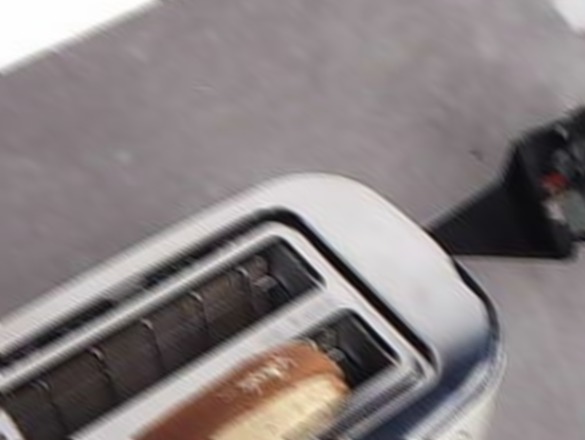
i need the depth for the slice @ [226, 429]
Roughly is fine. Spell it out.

three hundred sixty-six millimetres

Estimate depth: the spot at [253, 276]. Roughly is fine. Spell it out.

four hundred ninety-one millimetres

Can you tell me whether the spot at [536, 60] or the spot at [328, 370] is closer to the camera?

the spot at [328, 370]

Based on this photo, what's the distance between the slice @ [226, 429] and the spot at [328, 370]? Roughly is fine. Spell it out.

forty-six millimetres

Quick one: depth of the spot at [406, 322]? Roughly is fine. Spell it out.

four hundred forty-four millimetres

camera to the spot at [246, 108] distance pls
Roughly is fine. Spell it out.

seven hundred ninety-six millimetres

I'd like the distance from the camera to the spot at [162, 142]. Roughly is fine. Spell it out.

seven hundred seventy-four millimetres

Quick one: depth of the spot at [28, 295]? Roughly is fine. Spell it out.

six hundred eighty-seven millimetres

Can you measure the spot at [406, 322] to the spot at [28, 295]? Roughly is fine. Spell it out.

three hundred twenty-five millimetres

